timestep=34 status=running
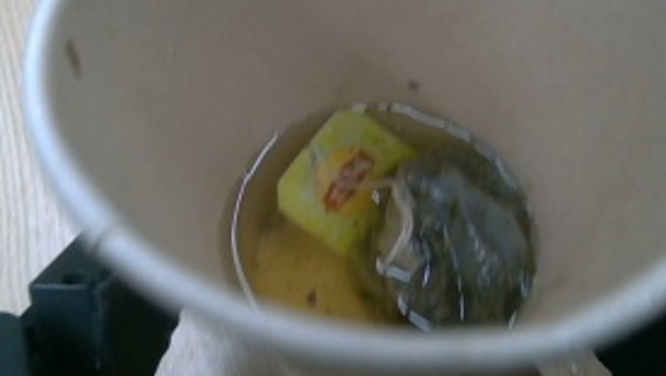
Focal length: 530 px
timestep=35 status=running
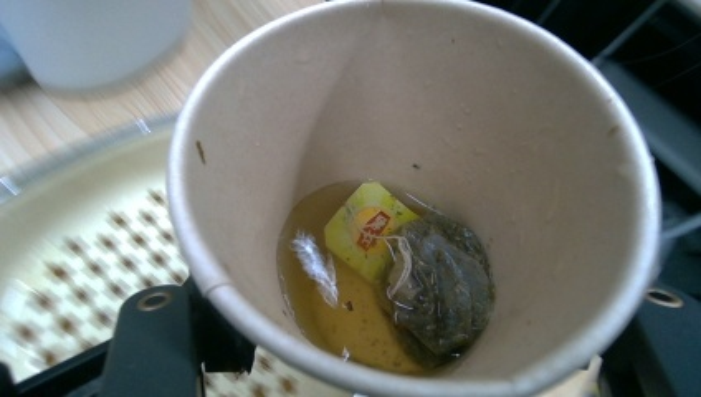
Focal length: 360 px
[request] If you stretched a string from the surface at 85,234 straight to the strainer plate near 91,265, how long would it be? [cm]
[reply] Approximately 1.5 centimeters.
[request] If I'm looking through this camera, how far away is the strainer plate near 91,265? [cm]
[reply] Approximately 14.5 centimeters.
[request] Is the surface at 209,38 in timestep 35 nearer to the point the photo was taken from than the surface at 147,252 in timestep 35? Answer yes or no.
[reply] No.
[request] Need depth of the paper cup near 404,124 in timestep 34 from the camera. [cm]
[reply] Looks like 10.8 centimeters.
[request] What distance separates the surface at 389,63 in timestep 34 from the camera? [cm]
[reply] Close to 10.3 centimeters.
